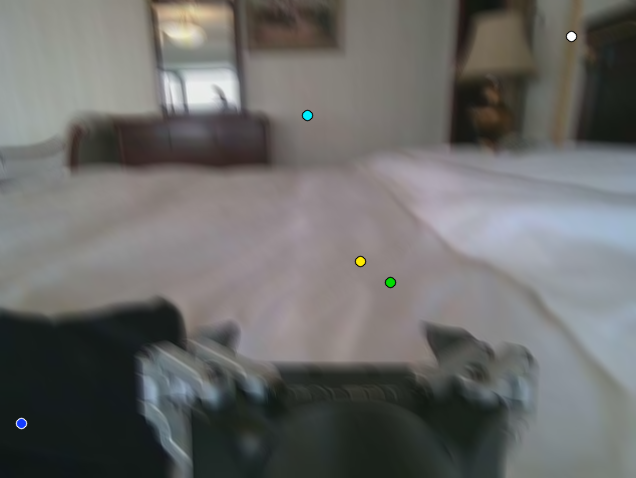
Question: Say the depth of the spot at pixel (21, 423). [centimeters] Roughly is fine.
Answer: 22

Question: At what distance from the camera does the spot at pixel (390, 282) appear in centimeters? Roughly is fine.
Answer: 39

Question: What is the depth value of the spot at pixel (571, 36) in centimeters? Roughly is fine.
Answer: 187

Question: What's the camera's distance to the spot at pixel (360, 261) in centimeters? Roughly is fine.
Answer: 47

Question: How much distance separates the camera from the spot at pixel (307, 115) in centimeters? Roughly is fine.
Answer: 342

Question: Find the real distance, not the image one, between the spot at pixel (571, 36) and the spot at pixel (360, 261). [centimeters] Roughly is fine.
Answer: 207

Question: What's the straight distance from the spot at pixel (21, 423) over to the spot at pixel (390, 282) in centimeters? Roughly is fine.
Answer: 30

